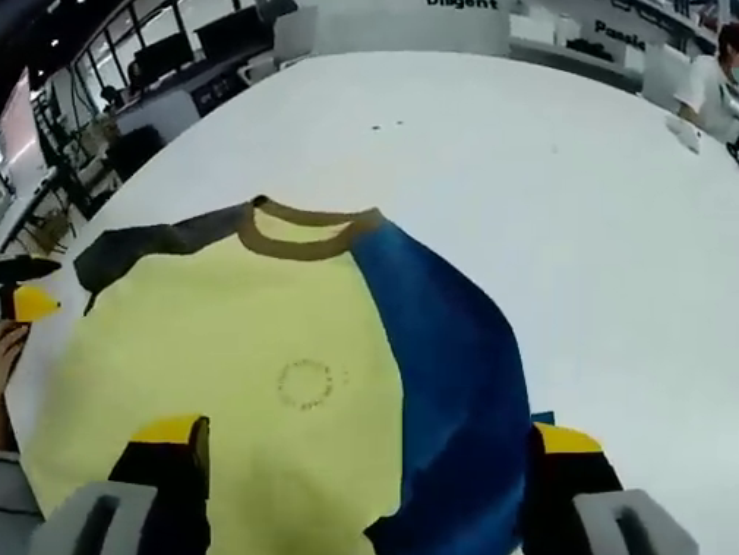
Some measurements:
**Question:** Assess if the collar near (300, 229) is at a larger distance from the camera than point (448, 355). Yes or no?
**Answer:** yes

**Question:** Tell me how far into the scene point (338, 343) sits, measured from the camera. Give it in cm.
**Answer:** 18.5 cm

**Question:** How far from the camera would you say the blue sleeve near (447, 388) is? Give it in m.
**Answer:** 0.151 m

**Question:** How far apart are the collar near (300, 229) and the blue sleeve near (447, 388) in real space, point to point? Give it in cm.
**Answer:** 17.6 cm

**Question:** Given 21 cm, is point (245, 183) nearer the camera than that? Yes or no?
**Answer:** no

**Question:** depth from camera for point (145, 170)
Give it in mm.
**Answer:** 460 mm

